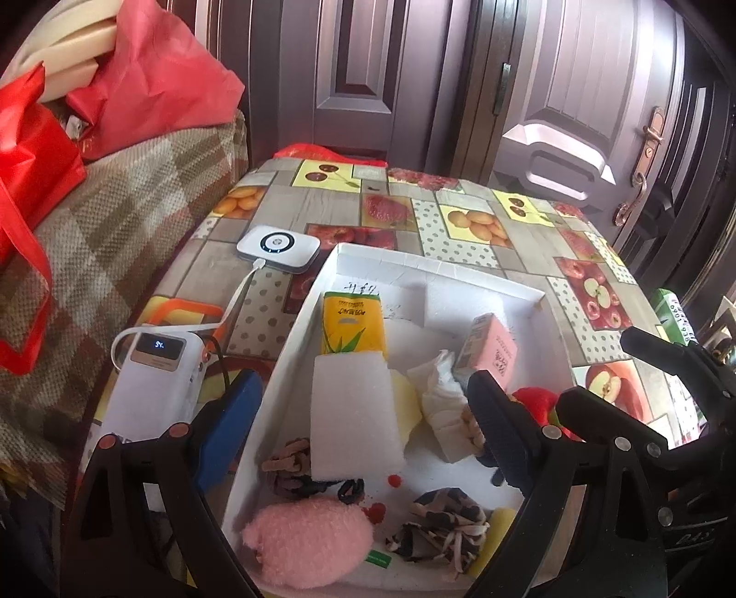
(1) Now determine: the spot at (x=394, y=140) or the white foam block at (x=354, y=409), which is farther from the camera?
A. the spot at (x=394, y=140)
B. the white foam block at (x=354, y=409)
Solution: A
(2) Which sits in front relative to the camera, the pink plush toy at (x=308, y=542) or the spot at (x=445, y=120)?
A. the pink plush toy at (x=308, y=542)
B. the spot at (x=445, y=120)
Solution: A
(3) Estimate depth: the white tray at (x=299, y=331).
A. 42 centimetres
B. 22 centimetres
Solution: B
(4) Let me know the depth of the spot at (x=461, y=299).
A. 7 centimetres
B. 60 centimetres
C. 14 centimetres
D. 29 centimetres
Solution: D
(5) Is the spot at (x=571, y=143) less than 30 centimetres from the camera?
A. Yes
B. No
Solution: B
